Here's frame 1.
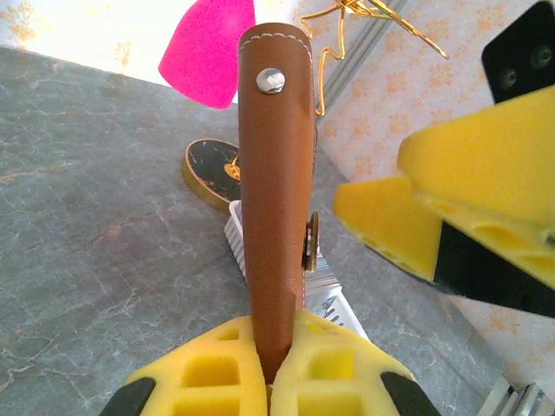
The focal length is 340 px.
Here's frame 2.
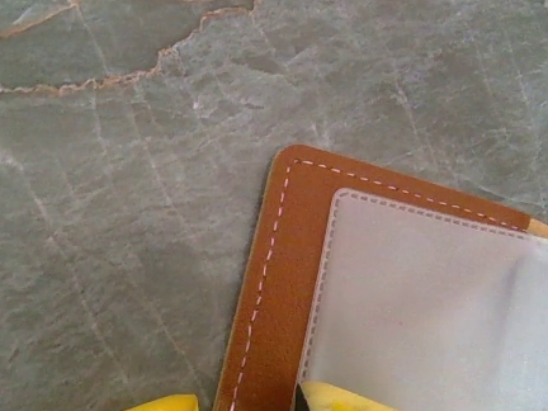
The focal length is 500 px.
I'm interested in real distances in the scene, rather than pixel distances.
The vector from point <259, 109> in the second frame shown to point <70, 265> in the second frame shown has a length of 1.9 inches.
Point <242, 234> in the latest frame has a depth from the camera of 3.9 inches.
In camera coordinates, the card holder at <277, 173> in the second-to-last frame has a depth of 3.0 inches.
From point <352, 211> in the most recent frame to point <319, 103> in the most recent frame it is 1.0 inches.
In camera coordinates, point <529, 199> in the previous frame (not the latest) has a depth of 2.7 inches.
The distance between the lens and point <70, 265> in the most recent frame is 3.5 inches.
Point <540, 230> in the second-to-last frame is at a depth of 2.6 inches.
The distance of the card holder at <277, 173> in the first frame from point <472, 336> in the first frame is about 26.0 inches.
